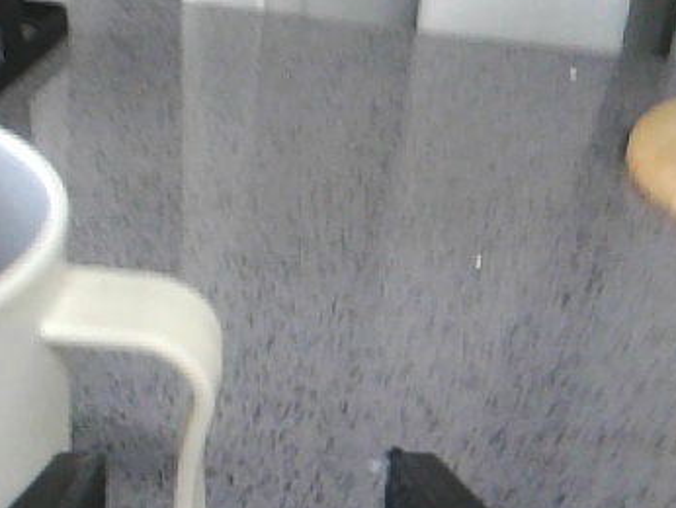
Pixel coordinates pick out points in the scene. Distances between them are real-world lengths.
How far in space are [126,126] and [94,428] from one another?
0.19 m

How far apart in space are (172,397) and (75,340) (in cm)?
11.6

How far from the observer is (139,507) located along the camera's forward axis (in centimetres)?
22.2

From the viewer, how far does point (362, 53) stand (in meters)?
0.49

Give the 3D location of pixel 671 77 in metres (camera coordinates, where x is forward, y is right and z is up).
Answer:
(0.499, 0.162, 0.086)

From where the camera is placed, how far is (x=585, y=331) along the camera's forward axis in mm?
305

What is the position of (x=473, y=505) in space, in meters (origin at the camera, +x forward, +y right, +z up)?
(0.094, 0.013, -0.024)

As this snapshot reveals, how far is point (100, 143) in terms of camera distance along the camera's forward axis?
382 mm

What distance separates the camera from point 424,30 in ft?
1.77

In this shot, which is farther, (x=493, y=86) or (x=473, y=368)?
(x=493, y=86)

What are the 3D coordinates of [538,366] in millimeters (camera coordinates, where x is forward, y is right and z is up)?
(287, 58, -33)

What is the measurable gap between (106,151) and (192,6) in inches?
7.15

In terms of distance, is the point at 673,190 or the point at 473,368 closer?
the point at 473,368

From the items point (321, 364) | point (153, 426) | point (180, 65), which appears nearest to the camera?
point (153, 426)

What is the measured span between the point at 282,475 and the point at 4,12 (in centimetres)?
28.5

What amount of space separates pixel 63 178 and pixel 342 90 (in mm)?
150

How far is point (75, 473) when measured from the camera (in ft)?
0.34

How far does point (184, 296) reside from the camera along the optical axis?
157mm

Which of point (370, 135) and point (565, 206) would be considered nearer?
point (565, 206)

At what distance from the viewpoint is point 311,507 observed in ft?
0.75

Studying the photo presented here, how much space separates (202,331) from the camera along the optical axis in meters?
0.15

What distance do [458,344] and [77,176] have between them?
0.16m

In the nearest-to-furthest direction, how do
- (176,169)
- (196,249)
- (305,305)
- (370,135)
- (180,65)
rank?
(305,305) < (196,249) < (176,169) < (370,135) < (180,65)
